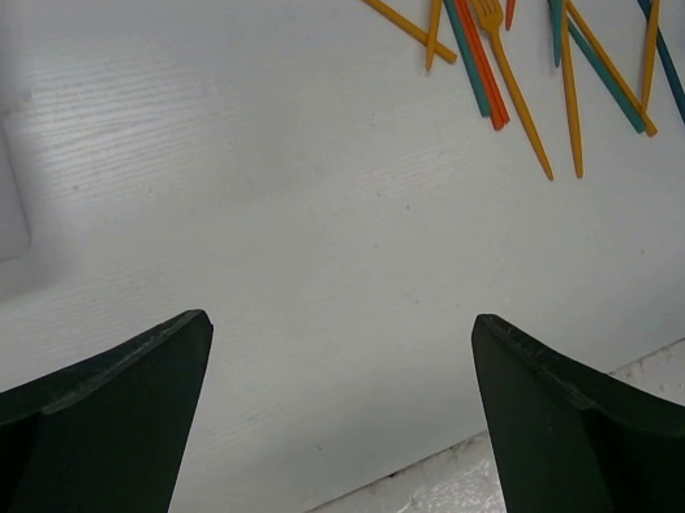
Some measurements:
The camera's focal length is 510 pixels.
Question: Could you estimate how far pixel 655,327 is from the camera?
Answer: ~45.3 cm

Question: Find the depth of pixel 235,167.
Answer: ~35.8 cm

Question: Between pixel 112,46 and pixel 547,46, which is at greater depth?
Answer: pixel 547,46

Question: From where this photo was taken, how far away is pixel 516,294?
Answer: ~41.6 cm

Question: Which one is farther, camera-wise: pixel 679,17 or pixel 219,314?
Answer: pixel 679,17

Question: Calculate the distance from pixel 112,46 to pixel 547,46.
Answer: ~33.8 cm

